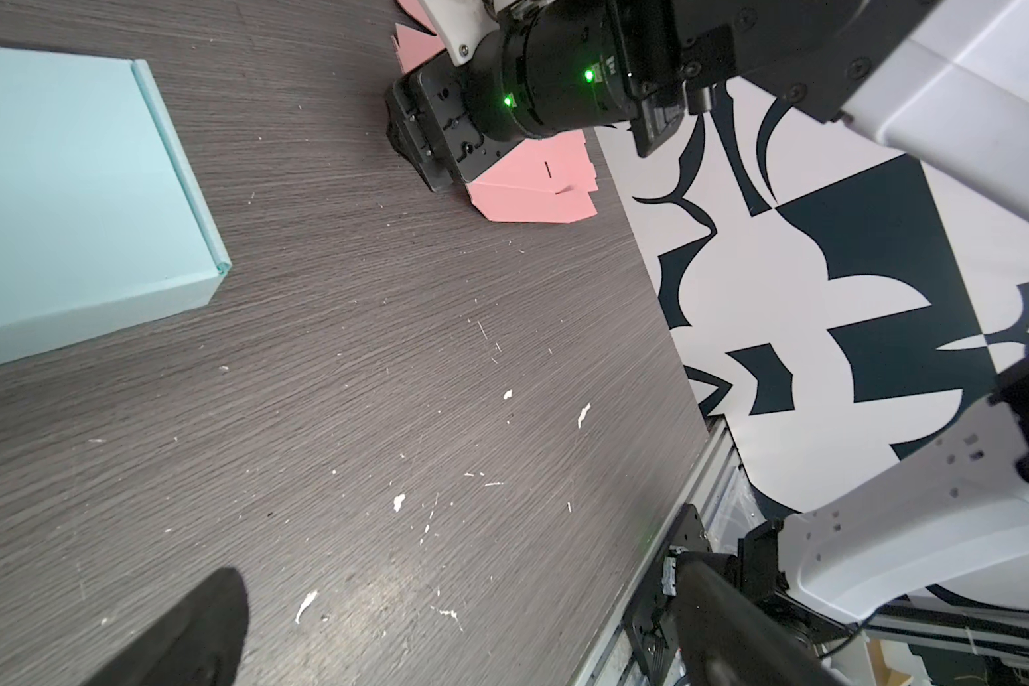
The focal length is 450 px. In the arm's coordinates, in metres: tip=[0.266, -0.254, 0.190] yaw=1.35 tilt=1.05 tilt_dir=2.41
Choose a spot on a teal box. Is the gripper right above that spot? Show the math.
Teal box: at (8, 224)
Going straight down, the gripper lands at: (219, 565)
Gap right in the image: about -0.105 m
Gap up in the image: about 0.113 m
Image right, in the arm's axes = (cos(yaw), sin(yaw)) = (cos(1.35), sin(1.35)) = (0.219, 0.976)
Image up, in the arm's axes = (-sin(yaw), cos(yaw)) = (-0.976, 0.219)
Move = gap right * image right + gap up * image up = -0.105 * (0.219, 0.976) + 0.113 * (-0.976, 0.219) = (-0.133, -0.078) m
New position = tip + move = (0.266, -0.254) + (-0.133, -0.078) = (0.133, -0.332) m
Length of the move = sqrt((-0.133)^2 + (-0.078)^2) = 0.154 m
Lined up (within 0.02 m)? 0.154 >= 0.02, so no
